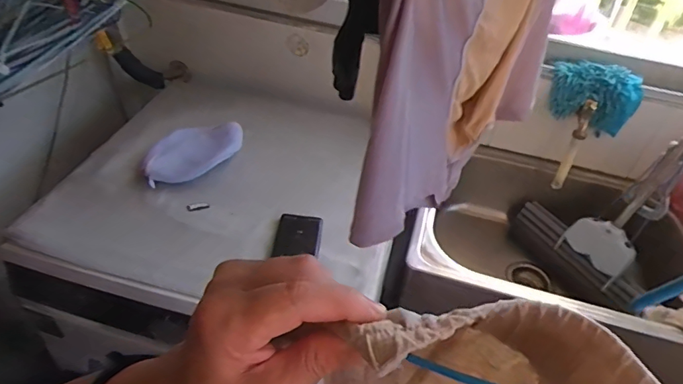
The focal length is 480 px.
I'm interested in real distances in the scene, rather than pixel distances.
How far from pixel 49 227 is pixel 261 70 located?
0.576 metres

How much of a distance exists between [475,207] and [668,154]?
415mm

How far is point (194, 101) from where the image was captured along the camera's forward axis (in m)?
1.080

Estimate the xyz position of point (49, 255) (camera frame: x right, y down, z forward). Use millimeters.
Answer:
(-464, 101, 761)

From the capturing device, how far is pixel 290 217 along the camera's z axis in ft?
2.739

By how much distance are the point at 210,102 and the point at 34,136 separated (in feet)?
1.195

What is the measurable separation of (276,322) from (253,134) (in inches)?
38.34

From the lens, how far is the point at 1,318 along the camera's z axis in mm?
1028

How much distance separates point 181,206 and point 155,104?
0.311 metres

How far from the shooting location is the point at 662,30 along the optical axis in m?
1.441

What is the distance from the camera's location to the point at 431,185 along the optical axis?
0.499 metres

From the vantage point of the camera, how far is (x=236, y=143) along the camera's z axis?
3.052 feet

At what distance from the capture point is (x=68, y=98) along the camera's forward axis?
81.7cm

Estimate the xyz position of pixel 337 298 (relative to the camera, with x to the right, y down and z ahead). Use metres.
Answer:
(-0.002, 0.049, 0.220)

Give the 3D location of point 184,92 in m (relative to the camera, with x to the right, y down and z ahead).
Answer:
(-0.353, -0.224, 1.079)

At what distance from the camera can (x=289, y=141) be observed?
1.188 metres

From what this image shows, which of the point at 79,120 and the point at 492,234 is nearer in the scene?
the point at 79,120

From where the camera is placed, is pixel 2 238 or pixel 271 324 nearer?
pixel 271 324

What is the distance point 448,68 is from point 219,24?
0.787 metres

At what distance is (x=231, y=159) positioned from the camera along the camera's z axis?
92.2 centimetres

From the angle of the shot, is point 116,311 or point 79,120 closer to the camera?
point 116,311

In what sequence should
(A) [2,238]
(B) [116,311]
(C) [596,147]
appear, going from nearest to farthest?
1. (A) [2,238]
2. (B) [116,311]
3. (C) [596,147]

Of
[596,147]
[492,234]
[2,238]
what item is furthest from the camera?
[492,234]
